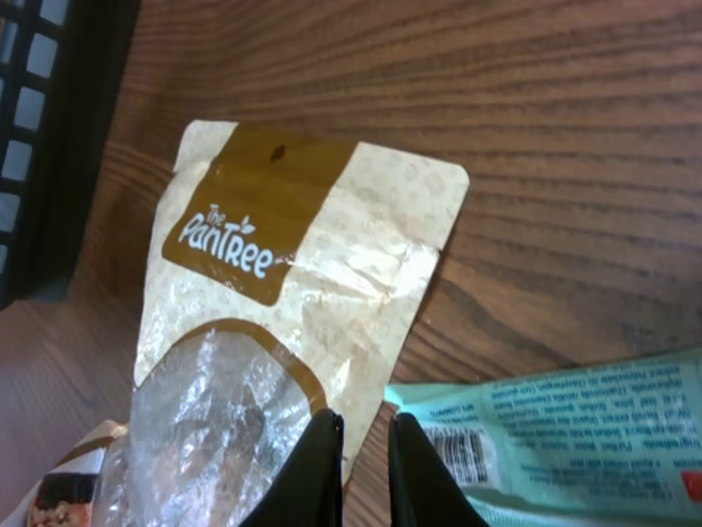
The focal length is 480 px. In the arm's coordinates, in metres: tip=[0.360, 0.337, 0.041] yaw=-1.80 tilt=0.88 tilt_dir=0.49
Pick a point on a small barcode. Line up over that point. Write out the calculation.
Small barcode: pixel (446, 441)
Going straight down, the gripper lands at: (487, 412)
Offset right in the picture ≈ -0.006 m
Offset up in the picture ≈ -0.006 m
Picture right, in the arm's axes = (cos(yaw), sin(yaw)) = (cos(-1.80), sin(-1.80)) = (-0.227, -0.974)
Picture up, in the arm's axes = (-sin(yaw), cos(yaw)) = (0.974, -0.227)
Move = offset right × picture right + offset up × picture up = -0.006 × (-0.227, -0.974) + (-0.006) × (0.974, -0.227) = (-0.004, 0.007) m
New position = tip + move = (0.360, 0.337) + (-0.004, 0.007) = (0.356, 0.344) m
Distance to move = √((-0.004)² + 0.007²) = 0.008 m
Lined up before moving (within 0.02 m)? 0.008 < 0.02, so yes
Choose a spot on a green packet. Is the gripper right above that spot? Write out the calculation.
Green packet: pixel (696, 436)
Going straight down, the gripper lands at: (487, 412)
Offset right in the picture ≈ 0.053 m
Offset up in the picture ≈ 0.004 m
Picture right, in the arm's axes = (cos(yaw), sin(yaw)) = (cos(-1.80), sin(-1.80)) = (-0.227, -0.974)
Picture up, in the arm's axes = (-sin(yaw), cos(yaw)) = (0.974, -0.227)
Move = offset right × picture right + offset up × picture up = 0.053 × (-0.227, -0.974) + 0.004 × (0.974, -0.227) = (-0.008, -0.053) m
New position = tip + move = (0.360, 0.337) + (-0.008, -0.053) = (0.352, 0.284) m
Distance to move = √((-0.008)² + (-0.053)²) = 0.054 m
Lined up (within 0.02 m)? 0.054 ≥ 0.02, so no
